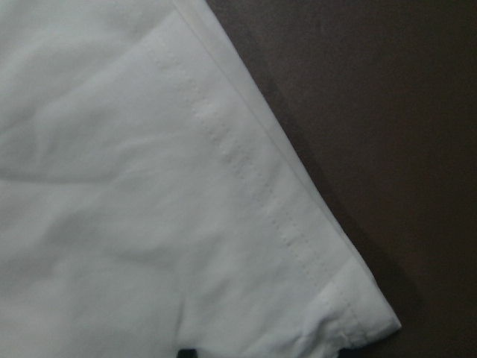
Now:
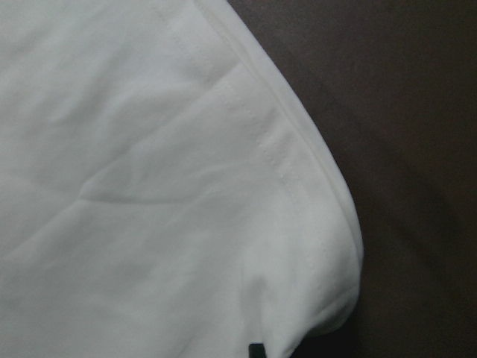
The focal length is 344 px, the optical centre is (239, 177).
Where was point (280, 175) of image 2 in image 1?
[220, 152]
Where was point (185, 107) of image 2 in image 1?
[107, 64]
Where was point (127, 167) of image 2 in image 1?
[30, 136]
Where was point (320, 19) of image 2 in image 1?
out of view
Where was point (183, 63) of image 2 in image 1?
[107, 9]
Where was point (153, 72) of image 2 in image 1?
[69, 19]
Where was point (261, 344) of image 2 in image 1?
out of view
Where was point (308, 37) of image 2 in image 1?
out of view
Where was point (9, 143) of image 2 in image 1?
out of view
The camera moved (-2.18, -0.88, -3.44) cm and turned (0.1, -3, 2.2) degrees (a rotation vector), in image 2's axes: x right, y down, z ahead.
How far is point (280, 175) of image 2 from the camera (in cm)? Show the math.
Same point in image 1: (220, 152)
Lens distortion: small
With the camera's turn undone = (220, 152) rotated by (-0.1, 3, -2.2) degrees = (237, 153)
Parallax in x = 237 - 280 = -43 px
Pixels from centre = 237 - 239 = -2 px
Depth = (focal length · move right - pixels from centre · move ahead) / parallax = (344 · (-2.18) - (-2) · (-3.44)) / (-43) = (-749.92 - 6.88) / (-43) = -756.8 / (-43) = 17.6 cm
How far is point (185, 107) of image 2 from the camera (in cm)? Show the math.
Same point in image 1: (107, 64)
Lens distortion: small
With the camera's turn undone = (107, 64) rotated by (-0.1, 3, -2.2) degrees = (123, 71)
Parallax in x = 123 - 185 = -62 px
Pixels from centre = 123 - 239 = -116 px
Depth = (focal length · move right - pixels from centre · move ahead) / parallax = (344 · (-2.18) - (-116) · (-3.44)) / (-62) = (-749.92 - 399.04) / (-62) = -1148.96 / (-62) = 18.5 cm
